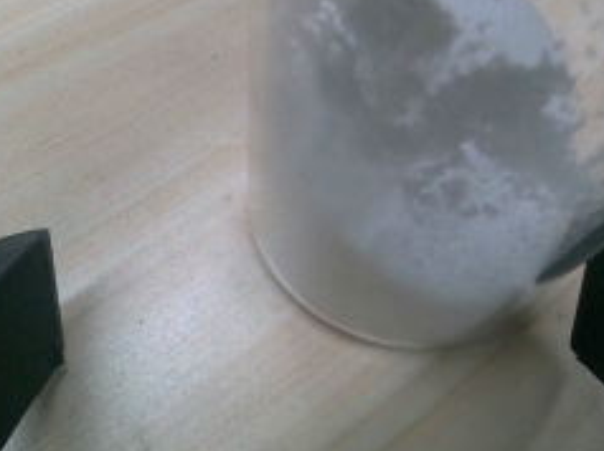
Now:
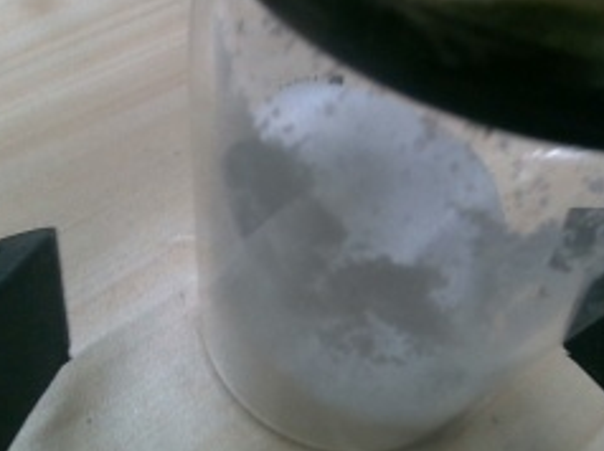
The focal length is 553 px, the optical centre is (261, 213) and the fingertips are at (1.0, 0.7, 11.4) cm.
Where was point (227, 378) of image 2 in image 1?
[282, 275]
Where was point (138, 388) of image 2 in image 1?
[188, 291]
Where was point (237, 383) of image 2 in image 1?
[294, 278]
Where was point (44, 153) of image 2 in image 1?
[76, 61]
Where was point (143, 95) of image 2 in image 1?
[174, 0]
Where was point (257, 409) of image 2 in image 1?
[315, 304]
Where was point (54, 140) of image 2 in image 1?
[86, 48]
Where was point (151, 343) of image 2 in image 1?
[198, 245]
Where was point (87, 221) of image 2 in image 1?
[126, 127]
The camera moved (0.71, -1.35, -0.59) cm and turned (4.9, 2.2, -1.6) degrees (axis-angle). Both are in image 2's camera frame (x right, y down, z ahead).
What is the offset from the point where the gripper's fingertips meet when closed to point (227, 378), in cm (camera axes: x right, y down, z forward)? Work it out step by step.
In image 1: (282, 275)
Lens distortion: small
With the camera's turn undone = (282, 275) rotated by (-4.9, -2.2, 1.6) degrees = (258, 324)
Parallax in y = 324 − 378 = -54 px
Pixels from centre = 324 − 213 = 111 px
Depth = (focal length × move down − pixels from centre × move ahead) ÷ parallax = (553 × (-1.35) − 111 × (-0.59)) ÷ (-54) = (-746.55 − (-65.49)) ÷ (-54) = -681.06 ÷ (-54) = 12.6 cm
Right of the camera = (x − centre x) × depth ÷ focal length = (227 − 261) × 12.6 ÷ 553 = -0.8 cm
Down from the camera = (y − centre y) × depth ÷ focal length = (378 − 213) × 12.6 ÷ 553 = 3.8 cm
Offset = (right, down, depth) − fingertips = (-0.8, 3.8, 12.6) − (1.0, 0.7, 11.4) = (-1.8, 3.1, 1.2) cm
Would the fingertips close on that exact spot? no
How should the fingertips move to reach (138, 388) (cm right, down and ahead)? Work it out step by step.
In image 1: (188, 291)
Lens distortion: small
With the camera's turn undone = (188, 291) rotated by (-4.9, -2.2, 1.6) degrees = (162, 338)
Parallax in y = 338 − 388 = -50 px
Pixels from centre = 338 − 213 = 125 px
Depth = (focal length × move down − pixels from centre × move ahead) ÷ parallax = (553 × (-1.35) − 125 × (-0.59)) ÷ (-50) = (-746.55 − (-73.75)) ÷ (-50) = -672.8 ÷ (-50) = 13.5 cm
Right of the camera = (x − centre x) × depth ÷ focal length = (138 − 261) × 13.5 ÷ 553 = -3.0 cm
Down from the camera = (y − centre y) × depth ÷ focal length = (388 − 213) × 13.5 ÷ 553 = 4.3 cm
Offset = (right, down, depth) − fingertips = (-3.0, 4.3, 13.5) − (1.0, 0.7, 11.4) = (-4.0, 3.6, 2.1) cm
Would the fingertips close on that exact spot? no
